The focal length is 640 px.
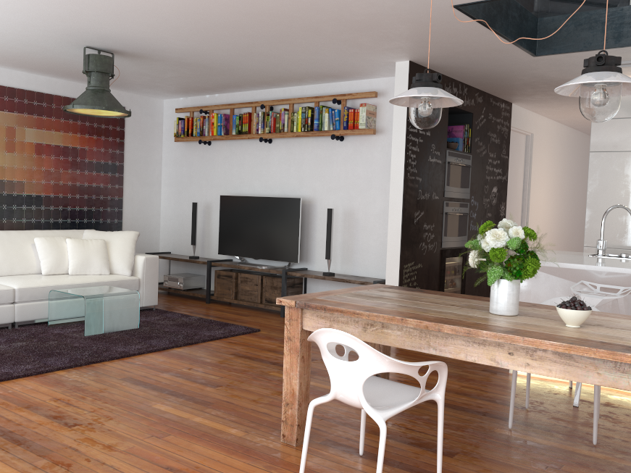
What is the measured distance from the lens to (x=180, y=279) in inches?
307

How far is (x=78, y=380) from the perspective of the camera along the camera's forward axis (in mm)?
4195

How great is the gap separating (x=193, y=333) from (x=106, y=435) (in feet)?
8.06

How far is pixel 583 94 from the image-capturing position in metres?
2.70

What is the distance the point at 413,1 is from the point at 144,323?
3.80 meters

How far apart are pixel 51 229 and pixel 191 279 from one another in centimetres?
170

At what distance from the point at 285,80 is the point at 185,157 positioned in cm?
210

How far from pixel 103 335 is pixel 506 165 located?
487cm

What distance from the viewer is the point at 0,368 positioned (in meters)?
4.34

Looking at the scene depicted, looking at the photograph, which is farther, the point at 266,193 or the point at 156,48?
the point at 266,193

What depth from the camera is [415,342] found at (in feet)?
9.15

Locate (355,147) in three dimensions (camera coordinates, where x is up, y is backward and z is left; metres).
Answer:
(0.92, -6.66, -0.41)

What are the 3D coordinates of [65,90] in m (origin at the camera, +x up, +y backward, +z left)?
(1.68, -7.40, 2.86)

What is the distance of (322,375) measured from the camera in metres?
4.55

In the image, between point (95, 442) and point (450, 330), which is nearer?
point (450, 330)

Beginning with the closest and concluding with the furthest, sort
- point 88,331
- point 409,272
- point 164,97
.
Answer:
1. point 88,331
2. point 409,272
3. point 164,97

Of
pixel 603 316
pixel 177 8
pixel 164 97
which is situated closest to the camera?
pixel 603 316

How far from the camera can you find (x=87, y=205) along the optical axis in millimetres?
7697

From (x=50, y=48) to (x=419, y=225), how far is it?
3.71 meters

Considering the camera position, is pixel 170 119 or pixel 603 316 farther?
pixel 170 119

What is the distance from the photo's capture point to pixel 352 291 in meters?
3.56

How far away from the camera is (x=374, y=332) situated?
9.57ft

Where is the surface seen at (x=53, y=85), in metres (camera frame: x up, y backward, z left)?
(1.70, -7.28, 2.95)
